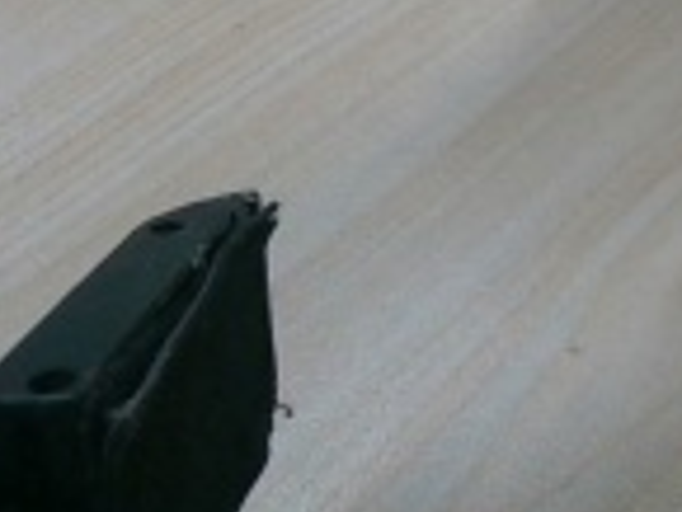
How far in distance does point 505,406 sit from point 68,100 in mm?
86

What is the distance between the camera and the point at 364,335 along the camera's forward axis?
5.72 inches

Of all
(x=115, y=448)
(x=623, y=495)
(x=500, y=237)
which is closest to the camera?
(x=115, y=448)

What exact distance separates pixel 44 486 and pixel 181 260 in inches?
0.82

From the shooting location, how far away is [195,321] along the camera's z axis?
81 millimetres

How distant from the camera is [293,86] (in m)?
0.17

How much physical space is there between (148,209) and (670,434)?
0.270 feet

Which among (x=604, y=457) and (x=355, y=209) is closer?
(x=604, y=457)

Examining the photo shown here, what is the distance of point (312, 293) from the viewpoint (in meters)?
0.15

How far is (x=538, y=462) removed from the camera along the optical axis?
133 mm

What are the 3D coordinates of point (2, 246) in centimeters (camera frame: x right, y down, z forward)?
(-4.7, -0.2, 15.9)

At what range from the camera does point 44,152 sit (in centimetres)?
16.7

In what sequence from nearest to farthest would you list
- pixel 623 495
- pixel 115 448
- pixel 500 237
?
pixel 115 448, pixel 623 495, pixel 500 237

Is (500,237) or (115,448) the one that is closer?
(115,448)

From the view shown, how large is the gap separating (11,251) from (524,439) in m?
0.08

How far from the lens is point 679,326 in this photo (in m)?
0.14

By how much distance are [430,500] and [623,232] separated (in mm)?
49

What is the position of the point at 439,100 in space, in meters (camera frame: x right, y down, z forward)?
(0.016, -0.025, 0.165)

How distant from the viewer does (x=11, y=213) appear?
16.1 centimetres

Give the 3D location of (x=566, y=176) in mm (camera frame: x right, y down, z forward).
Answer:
(35, -12, 155)

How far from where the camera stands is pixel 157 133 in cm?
16.6

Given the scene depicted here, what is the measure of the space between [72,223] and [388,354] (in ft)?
0.17
